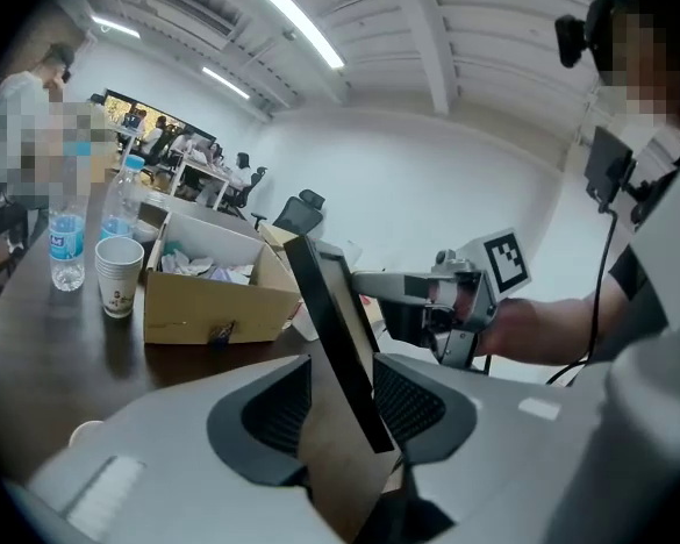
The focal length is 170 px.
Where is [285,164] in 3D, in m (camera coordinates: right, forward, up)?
(-0.912, 2.602, 1.787)

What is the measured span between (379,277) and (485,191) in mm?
1688

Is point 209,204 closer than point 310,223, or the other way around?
point 310,223

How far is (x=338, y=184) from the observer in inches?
77.66

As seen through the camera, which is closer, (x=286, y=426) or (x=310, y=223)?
(x=286, y=426)

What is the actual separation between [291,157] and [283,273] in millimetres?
2955

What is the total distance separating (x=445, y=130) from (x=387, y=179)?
2.702 ft

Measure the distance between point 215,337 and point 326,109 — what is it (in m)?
3.423

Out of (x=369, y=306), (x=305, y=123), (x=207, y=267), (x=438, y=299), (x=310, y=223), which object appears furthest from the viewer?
(x=305, y=123)

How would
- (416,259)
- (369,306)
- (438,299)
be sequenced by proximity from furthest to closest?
(416,259), (369,306), (438,299)

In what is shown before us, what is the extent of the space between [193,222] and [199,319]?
227 mm

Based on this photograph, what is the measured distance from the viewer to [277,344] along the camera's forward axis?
355 millimetres

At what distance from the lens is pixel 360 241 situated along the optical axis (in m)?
1.755

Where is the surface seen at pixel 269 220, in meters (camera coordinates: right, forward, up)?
(-1.129, 2.644, 0.824)

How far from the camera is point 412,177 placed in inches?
59.51

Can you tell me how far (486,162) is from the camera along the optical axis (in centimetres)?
113.6

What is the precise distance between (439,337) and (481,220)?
1537mm

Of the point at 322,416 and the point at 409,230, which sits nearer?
the point at 322,416

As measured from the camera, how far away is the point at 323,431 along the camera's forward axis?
232 millimetres

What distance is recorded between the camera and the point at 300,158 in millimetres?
2413

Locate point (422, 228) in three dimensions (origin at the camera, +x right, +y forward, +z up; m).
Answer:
(0.723, 1.436, 0.385)

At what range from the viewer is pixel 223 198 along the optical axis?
2.510 metres

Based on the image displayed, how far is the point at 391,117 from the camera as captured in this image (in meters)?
1.674
